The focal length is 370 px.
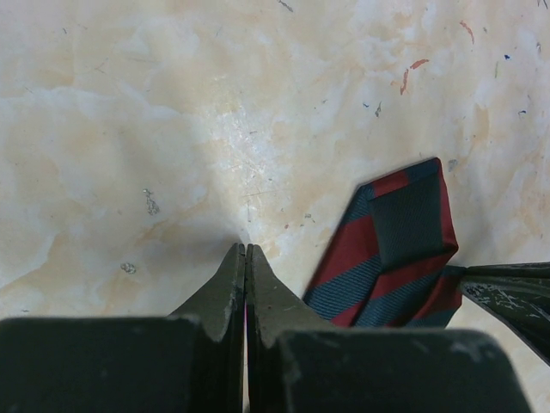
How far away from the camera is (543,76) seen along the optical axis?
22.1 cm

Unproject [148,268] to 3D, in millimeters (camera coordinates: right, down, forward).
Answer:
(-48, 23, 137)

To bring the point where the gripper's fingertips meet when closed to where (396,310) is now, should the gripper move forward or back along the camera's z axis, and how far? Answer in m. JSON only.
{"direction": "forward", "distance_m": 0.048}

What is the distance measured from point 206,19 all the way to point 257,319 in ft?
0.350

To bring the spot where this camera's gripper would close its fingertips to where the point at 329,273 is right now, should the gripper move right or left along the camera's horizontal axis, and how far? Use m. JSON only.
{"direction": "right", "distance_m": 0.037}

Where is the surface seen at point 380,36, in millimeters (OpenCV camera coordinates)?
(46, -74, 165)

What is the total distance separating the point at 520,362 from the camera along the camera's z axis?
27.0 cm

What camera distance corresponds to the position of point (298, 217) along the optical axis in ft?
0.537

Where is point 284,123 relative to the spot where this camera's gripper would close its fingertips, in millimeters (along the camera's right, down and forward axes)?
(16, -53, 4)

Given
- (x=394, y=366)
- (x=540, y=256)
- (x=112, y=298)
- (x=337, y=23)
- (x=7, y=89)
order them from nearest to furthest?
(x=394, y=366)
(x=7, y=89)
(x=112, y=298)
(x=337, y=23)
(x=540, y=256)

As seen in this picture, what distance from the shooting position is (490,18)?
19.4 centimetres

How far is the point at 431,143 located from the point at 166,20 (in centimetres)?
13.7

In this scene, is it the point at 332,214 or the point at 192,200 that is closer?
the point at 192,200

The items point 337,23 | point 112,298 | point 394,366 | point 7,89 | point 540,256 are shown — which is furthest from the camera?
point 540,256

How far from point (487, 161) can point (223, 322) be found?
19.4 centimetres

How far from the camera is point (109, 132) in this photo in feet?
0.402

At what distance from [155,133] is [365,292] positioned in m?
0.123

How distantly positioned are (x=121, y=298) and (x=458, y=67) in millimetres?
189

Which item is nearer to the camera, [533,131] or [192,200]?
[192,200]

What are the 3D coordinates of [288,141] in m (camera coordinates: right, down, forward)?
(0.005, -0.027, 0.154)

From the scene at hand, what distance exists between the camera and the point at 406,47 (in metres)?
0.173

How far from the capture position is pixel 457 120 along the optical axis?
19.6 centimetres

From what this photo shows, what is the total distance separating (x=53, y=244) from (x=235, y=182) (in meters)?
0.069

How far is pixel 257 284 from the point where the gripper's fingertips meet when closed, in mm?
48

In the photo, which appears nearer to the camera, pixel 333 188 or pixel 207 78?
pixel 207 78

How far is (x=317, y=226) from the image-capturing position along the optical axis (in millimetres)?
169

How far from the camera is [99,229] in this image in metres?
0.127
